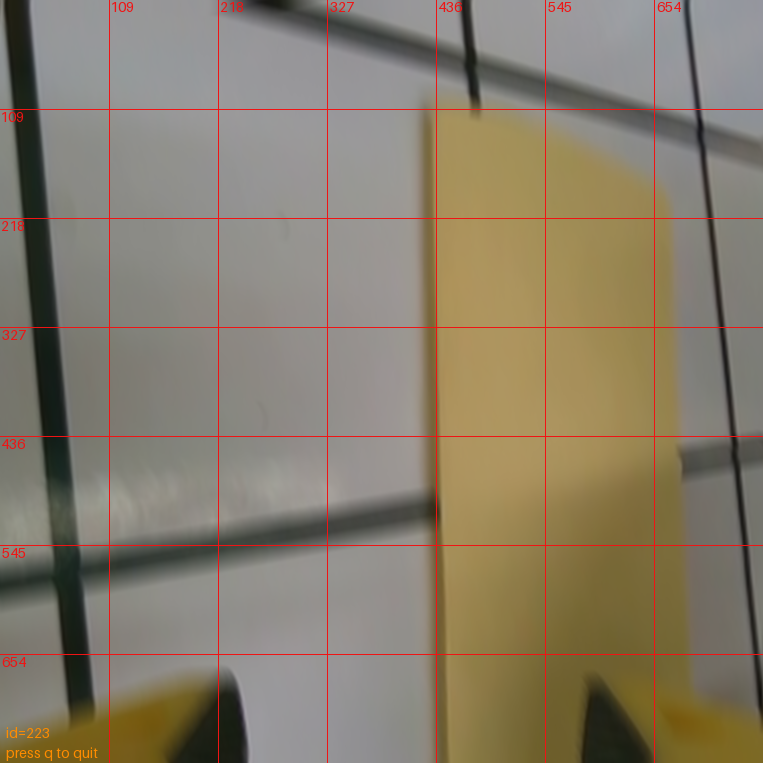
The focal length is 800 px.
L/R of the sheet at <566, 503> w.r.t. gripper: right
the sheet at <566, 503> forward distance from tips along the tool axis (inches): 3.9
